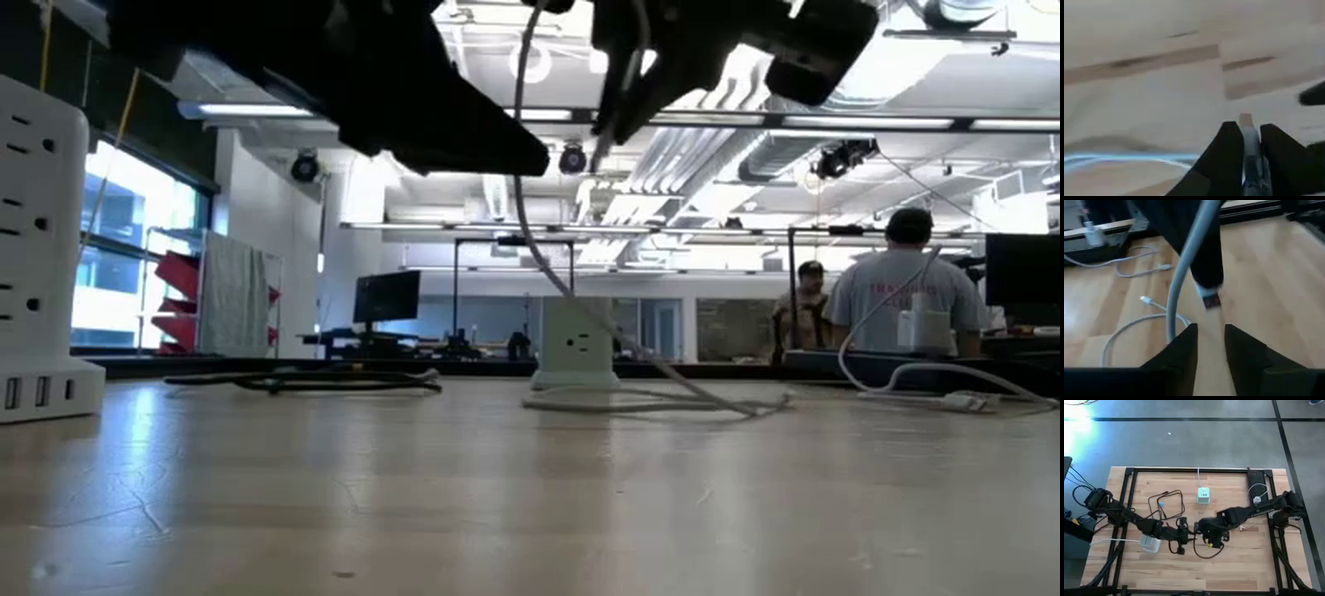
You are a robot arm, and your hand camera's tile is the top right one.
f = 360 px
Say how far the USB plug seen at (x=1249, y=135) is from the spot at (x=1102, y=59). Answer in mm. 149
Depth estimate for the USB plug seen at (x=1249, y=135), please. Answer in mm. 96
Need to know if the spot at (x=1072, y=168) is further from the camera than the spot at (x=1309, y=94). Yes
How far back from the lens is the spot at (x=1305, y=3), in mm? 266
